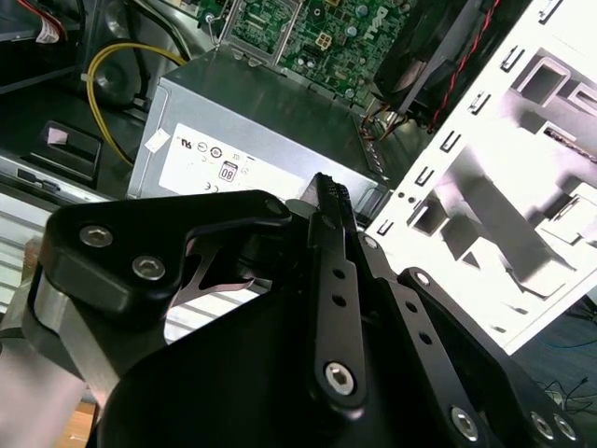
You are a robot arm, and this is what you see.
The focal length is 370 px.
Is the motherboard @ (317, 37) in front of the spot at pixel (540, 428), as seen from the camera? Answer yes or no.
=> no
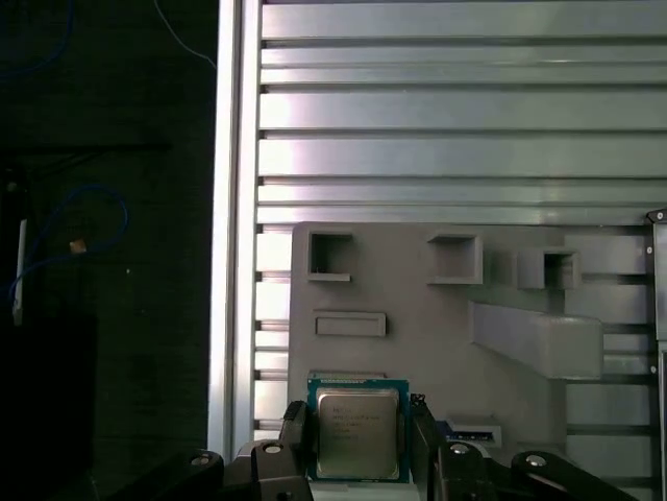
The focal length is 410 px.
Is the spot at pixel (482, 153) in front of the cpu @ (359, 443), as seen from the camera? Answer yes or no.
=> no
